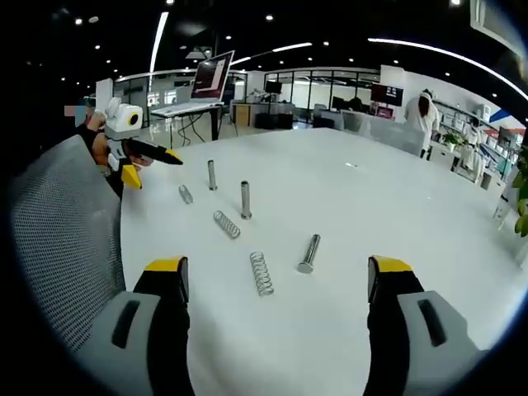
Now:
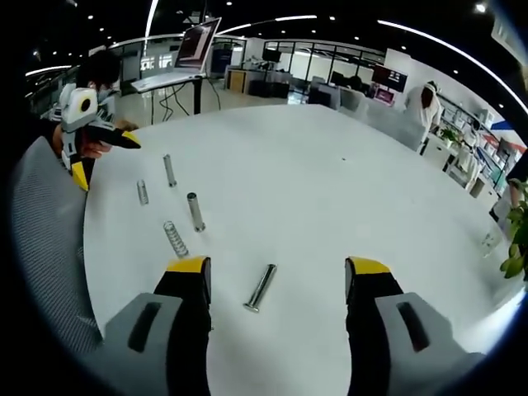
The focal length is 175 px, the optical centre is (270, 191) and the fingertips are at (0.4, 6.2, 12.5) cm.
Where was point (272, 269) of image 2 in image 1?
[317, 238]
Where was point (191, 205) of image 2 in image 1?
[243, 192]
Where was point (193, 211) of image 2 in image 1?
[244, 199]
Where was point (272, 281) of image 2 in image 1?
[318, 247]
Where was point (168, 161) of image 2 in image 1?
[212, 165]
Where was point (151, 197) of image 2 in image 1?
[195, 198]
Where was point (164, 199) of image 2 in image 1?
[208, 199]
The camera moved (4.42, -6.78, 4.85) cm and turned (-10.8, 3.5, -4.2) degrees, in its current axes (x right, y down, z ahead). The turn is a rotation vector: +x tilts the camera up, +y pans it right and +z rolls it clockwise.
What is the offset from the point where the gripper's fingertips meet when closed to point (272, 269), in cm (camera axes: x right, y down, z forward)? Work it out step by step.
Same point in image 1: (317, 238)
Lens distortion: small
With the camera's turn undone = (317, 238) rotated by (10.8, -3.5, 4.2) degrees = (302, 206)
Disparity in y = 206 - 269 = -63 px
Pixels from centre = 206 - 191 = 15 px
Depth = (focal length * move down - pixels from centre * move ahead) / disparity = (175 * (-6.78) - 15 * 4.85) / (-63) = (-1186.5 - 72.75) / (-63) = -1259.25 / (-63) = 20.0 cm
Right of the camera ~ 0.3 cm
Down from the camera ~ 9.6 cm
Offset = (right, down, depth) - fingertips = (0.3, 9.6, 20.0) - (0.4, 6.2, 12.5) = (-0.1, 3.4, 7.5) cm
Would the fingertips close on that exact spot? no
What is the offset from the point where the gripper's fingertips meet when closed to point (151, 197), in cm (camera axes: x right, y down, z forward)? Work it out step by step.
Same point in image 1: (195, 198)
Lens distortion: significant, but it mostly cancels in the depth
With the camera's turn undone = (195, 198) rotated by (10.8, -3.5, 4.2) degrees = (182, 158)
Disparity in y = 158 - 197 = -39 px
Pixels from centre = 158 - 191 = -33 px
Depth = (focal length * move down - pixels from centre * move ahead) / disparity = (175 * (-6.78) - (-33) * 4.85) / (-39) = (-1186.5 - (-160.05)) / (-39) = -1026.45 / (-39) = 26.3 cm
Right of the camera ~ -21.4 cm
Down from the camera ~ 1.2 cm
Offset = (right, down, depth) - fingertips = (-21.4, 1.2, 26.3) - (0.4, 6.2, 12.5) = (-21.8, -5.0, 13.8) cm
Would the fingertips close on that exact spot? no
